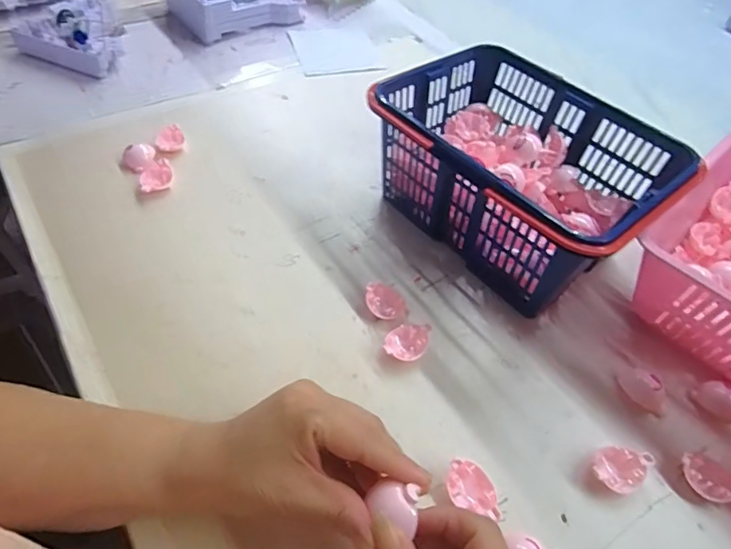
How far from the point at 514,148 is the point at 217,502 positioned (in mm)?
364

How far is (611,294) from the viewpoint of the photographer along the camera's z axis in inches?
16.43

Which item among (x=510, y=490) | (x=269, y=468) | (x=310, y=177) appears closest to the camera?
(x=269, y=468)

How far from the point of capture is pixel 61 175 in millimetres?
465

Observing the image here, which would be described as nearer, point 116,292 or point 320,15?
point 116,292

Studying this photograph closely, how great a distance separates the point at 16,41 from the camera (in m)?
0.597

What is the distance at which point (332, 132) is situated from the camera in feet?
1.761

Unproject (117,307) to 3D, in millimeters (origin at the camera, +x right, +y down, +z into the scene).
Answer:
(-198, 26, 375)

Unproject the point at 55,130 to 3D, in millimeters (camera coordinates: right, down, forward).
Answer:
(-335, -156, 508)

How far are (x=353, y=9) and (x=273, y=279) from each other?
53.9 centimetres

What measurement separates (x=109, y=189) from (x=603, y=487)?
48.6 cm

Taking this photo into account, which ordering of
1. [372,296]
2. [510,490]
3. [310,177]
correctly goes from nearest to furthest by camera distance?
[510,490] → [372,296] → [310,177]

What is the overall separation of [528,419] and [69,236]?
0.413 meters

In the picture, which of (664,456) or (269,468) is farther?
(664,456)

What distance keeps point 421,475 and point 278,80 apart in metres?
0.518

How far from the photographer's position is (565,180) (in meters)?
0.418

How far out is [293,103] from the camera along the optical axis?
57.2 centimetres

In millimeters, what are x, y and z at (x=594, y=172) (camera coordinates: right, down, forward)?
(209, -93, 428)

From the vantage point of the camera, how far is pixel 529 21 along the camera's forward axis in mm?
905

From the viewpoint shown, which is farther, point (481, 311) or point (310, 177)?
point (310, 177)

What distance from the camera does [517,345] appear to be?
1.244 ft

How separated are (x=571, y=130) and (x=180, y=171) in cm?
37.6

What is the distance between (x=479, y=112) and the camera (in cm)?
46.8
